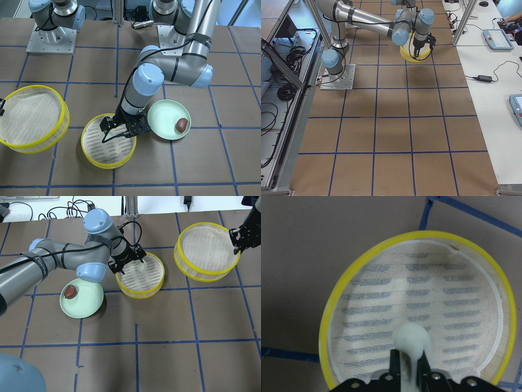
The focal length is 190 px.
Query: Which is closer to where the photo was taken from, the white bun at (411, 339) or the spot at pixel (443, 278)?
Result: the white bun at (411, 339)
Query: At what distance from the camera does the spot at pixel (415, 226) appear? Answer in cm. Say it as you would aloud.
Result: twenty-four centimetres
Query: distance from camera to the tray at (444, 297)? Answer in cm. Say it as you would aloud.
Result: twenty-three centimetres
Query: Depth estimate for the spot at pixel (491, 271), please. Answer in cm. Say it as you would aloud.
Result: twenty-four centimetres
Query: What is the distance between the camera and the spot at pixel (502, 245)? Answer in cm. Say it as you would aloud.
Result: twenty-nine centimetres
